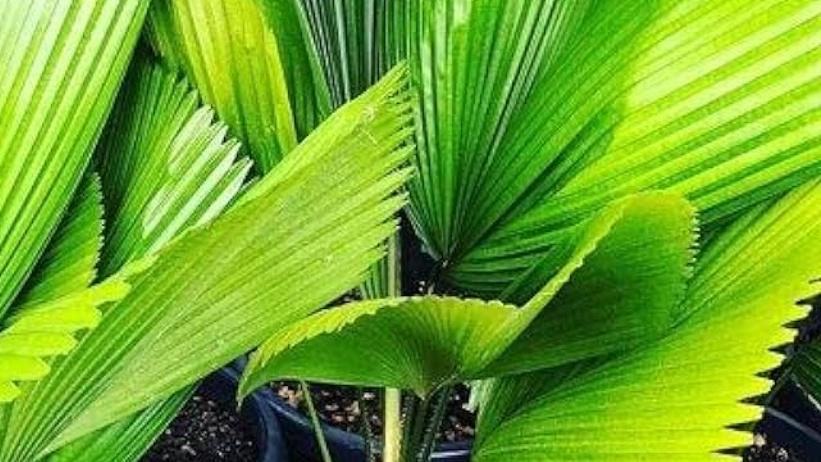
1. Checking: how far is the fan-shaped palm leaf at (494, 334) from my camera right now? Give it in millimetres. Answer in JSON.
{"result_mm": 1120}
